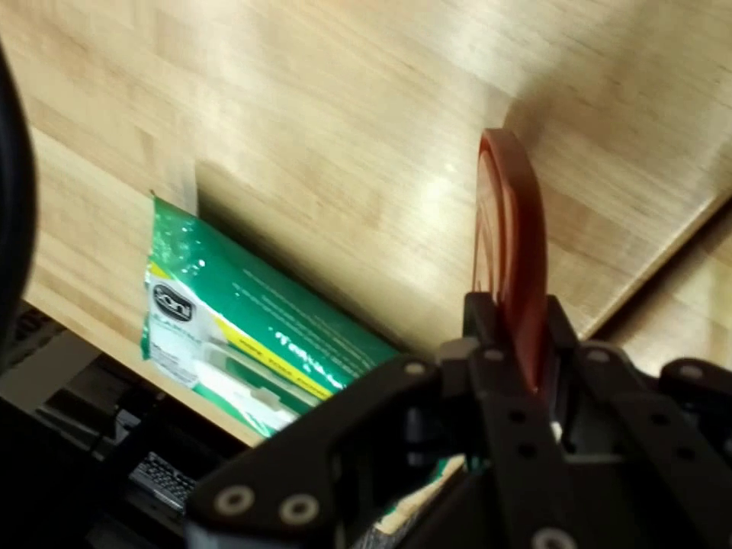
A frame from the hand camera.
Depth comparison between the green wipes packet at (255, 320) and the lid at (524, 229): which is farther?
The green wipes packet, I'd say.
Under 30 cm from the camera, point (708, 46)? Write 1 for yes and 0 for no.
1
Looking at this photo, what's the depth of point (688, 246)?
It's about 23.1 cm away.
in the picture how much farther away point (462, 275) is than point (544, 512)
That's about 22.5 cm.
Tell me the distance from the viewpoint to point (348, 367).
I'd estimate 32.3 cm.
